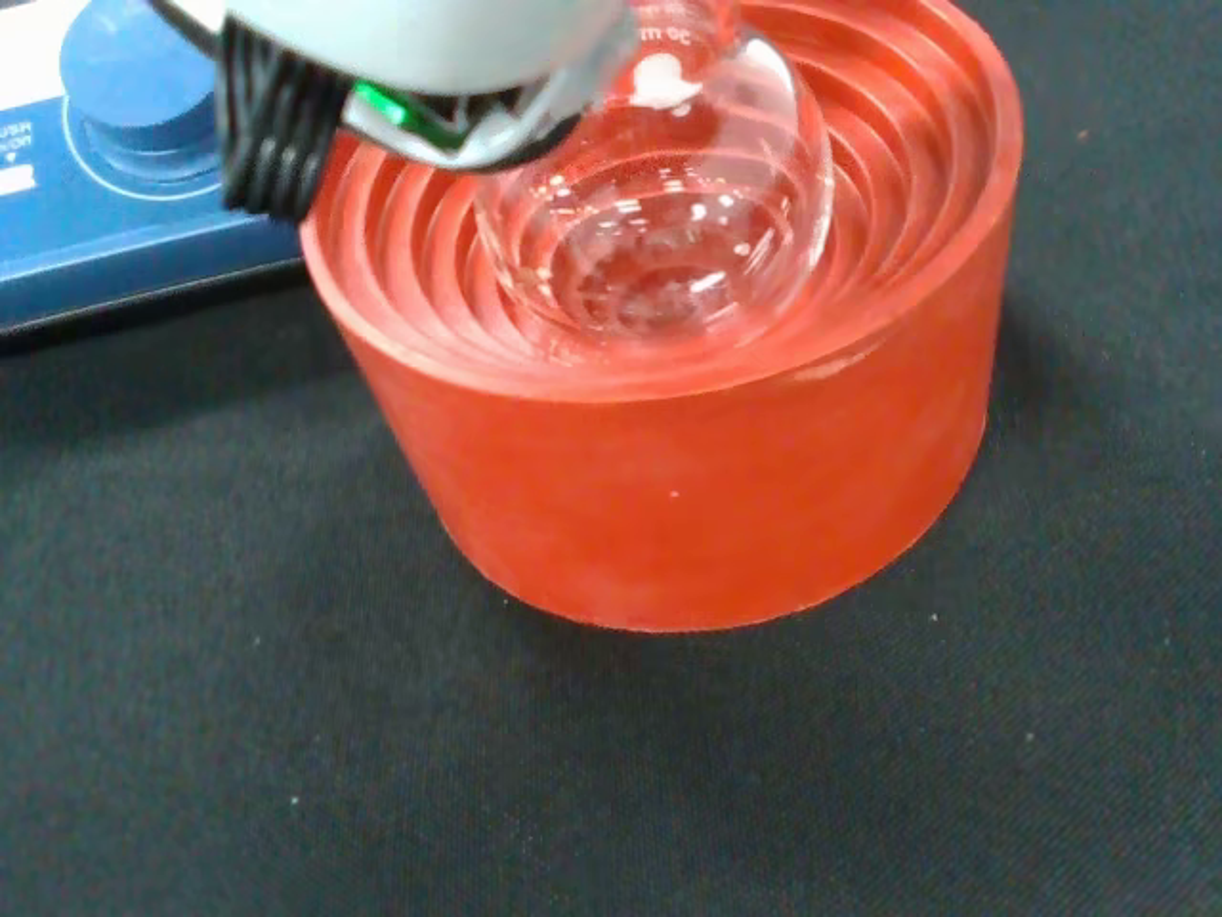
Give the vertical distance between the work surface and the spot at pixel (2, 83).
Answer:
About 0.04 meters.
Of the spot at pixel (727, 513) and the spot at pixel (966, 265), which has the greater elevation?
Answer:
The spot at pixel (966, 265).
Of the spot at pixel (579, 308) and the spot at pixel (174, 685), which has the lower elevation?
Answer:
The spot at pixel (174, 685).
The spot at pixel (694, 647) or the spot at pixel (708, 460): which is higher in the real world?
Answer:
The spot at pixel (708, 460).
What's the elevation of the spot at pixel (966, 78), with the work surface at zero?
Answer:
About 0.05 meters.
